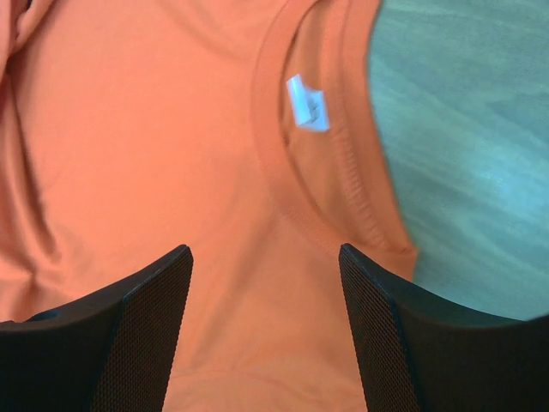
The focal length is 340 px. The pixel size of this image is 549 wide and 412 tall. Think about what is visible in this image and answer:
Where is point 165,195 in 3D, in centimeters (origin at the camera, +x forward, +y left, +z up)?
(27.6, 9.1, 1.1)

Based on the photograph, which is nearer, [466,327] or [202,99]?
[466,327]

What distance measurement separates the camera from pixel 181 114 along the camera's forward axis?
26.1 centimetres

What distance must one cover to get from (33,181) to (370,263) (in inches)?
14.66

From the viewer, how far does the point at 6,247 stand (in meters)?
0.385

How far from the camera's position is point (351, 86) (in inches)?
8.09

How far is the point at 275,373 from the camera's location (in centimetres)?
24.9

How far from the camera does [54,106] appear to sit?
0.325 m

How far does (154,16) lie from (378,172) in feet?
0.694

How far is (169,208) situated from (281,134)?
114 mm

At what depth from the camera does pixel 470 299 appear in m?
0.190

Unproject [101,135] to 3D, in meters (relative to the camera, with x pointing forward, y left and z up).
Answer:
(0.301, 0.156, 0.066)

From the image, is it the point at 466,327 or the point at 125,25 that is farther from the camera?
the point at 125,25

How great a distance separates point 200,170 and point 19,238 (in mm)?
262

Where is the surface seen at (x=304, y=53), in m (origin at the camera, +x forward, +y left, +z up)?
(0.215, -0.018, 0.099)

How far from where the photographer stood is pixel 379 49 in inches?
7.75

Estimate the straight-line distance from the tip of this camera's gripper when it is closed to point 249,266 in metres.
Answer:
0.103

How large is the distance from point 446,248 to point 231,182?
148 millimetres

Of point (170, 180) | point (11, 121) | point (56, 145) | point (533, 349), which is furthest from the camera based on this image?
point (11, 121)

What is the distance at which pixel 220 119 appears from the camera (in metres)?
0.247

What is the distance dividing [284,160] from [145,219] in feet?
0.451

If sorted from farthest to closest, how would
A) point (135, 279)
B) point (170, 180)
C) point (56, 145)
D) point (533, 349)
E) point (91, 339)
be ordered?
point (56, 145) → point (170, 180) → point (135, 279) → point (91, 339) → point (533, 349)

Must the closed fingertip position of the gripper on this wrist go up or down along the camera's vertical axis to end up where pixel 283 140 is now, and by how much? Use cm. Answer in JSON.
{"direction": "up", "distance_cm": 6.5}

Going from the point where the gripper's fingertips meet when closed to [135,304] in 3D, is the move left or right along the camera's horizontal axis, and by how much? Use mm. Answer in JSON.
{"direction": "left", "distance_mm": 34}

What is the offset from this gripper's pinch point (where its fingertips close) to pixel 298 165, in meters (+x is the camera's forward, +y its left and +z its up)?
(0.076, -0.020, 0.048)

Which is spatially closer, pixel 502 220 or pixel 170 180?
pixel 502 220

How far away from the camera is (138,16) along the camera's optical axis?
270 mm
